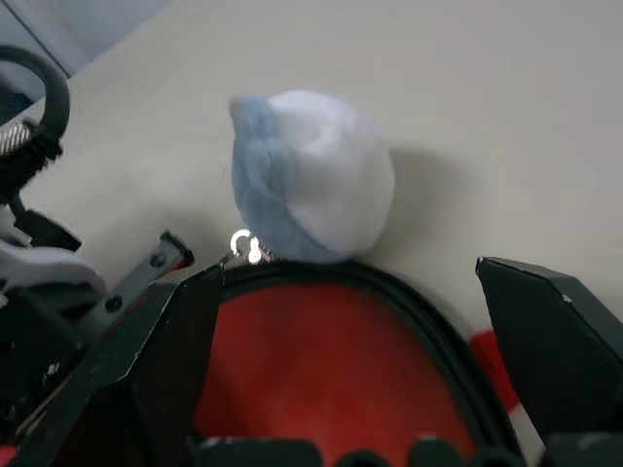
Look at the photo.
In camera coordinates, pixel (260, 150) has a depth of 150 millimeters.
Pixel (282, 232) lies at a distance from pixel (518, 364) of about 103 millimeters.
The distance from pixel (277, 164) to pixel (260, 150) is 9 millimeters.
